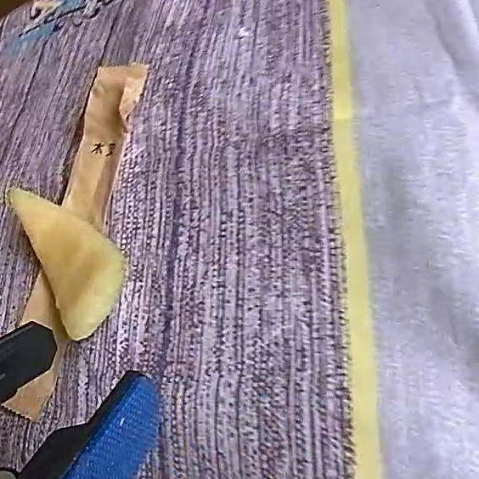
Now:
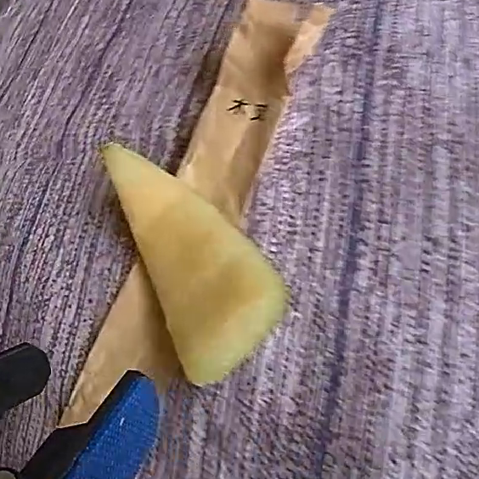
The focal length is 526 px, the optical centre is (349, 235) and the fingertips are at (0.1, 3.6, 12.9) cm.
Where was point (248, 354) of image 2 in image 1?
[108, 314]
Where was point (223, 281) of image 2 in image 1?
[87, 265]
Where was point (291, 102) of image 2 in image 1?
[131, 137]
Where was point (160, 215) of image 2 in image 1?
[48, 232]
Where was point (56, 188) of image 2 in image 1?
out of view
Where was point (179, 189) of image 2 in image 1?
[60, 212]
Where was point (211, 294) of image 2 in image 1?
[80, 276]
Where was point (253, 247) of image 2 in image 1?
[110, 242]
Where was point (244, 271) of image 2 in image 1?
[99, 256]
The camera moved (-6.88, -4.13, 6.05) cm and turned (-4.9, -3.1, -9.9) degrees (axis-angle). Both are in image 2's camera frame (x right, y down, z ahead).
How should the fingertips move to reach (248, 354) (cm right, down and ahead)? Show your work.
Same point in image 1: (108, 314)
Lens distortion: significant, but it mostly cancels in the depth
With the camera's turn undone = (108, 314) rotated by (4.9, 3.1, 9.9) degrees = (137, 229)
Disparity in y = 229 - 354 = -125 px
Pixels from centre = 229 - 235 = -6 px
Depth = (focal length * move down - pixels from centre * move ahead) / disparity = (526 * (-4.13) - (-6) * 6.05) / (-125) = (-2172.38 - (-36.3)) / (-125) = -2136.08 / (-125) = 17.1 cm
Right of the camera: about -3.4 cm
Down from the camera: about 4.0 cm
Offset = (right, down, depth) - fingertips = (-3.4, 4.0, 17.1) - (0.1, 3.6, 12.9) = (-3.5, 0.4, 4.2) cm
Between the fingers? no
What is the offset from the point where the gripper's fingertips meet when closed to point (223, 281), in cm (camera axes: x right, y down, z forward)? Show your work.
Same point in image 1: (87, 265)
Lens distortion: significant, but it mostly cancels in the depth
With the camera's turn undone = (87, 265) rotated by (4.9, 3.1, 9.9) degrees = (124, 178)
Disparity in y = 178 - 281 = -103 px
Pixels from centre = 178 - 235 = -57 px
Depth = (focal length * move down - pixels from centre * move ahead) / disparity = (526 * (-4.13) - (-57) * 6.05) / (-103) = (-2172.38 - (-344.85)) / (-103) = -1827.53 / (-103) = 17.7 cm
Right of the camera = (x - centre x) * depth / focal length = (223 - 349) * 17.7 / 526 = -4.2 cm
Down from the camera = (y - centre y) * depth / focal length = (281 - 235) * 17.7 / 526 = 1.5 cm
Offset = (right, down, depth) - fingertips = (-4.2, 1.5, 17.7) - (0.1, 3.6, 12.9) = (-4.3, -2.1, 4.8) cm
Between the fingers? no
